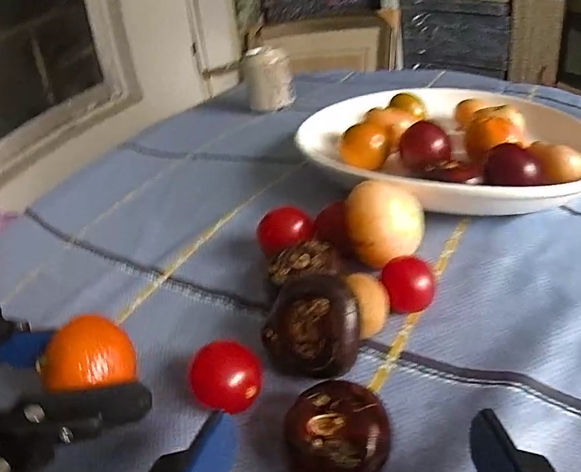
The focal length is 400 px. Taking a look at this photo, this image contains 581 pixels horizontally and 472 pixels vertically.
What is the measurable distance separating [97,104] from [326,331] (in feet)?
5.017

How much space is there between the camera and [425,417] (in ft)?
0.445

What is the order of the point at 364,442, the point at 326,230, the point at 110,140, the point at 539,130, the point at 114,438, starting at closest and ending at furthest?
the point at 364,442, the point at 114,438, the point at 326,230, the point at 539,130, the point at 110,140

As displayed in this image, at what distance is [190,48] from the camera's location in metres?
1.479

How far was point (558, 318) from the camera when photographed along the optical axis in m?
0.159

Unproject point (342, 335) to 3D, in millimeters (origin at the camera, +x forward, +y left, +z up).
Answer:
(146, -20, -38)

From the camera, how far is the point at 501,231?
22.4 cm

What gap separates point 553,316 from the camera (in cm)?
16.1

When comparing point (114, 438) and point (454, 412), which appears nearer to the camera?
point (454, 412)

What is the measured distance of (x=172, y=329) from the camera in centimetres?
21.0

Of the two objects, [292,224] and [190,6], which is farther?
[190,6]

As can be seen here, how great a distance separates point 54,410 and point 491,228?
249 millimetres

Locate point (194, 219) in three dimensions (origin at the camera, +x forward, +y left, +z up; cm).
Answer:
(31.1, 7.6, 1.5)

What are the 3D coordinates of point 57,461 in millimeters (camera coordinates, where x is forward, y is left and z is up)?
(148, 120, -100)

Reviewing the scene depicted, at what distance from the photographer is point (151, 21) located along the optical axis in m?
1.312

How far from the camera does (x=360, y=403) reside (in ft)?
0.408

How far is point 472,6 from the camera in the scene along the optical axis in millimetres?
1098

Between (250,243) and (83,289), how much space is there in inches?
5.26

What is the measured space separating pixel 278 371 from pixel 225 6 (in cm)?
173.9

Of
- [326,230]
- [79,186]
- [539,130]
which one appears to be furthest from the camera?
[79,186]

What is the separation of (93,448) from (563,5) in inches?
59.05

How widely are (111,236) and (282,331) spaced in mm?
233
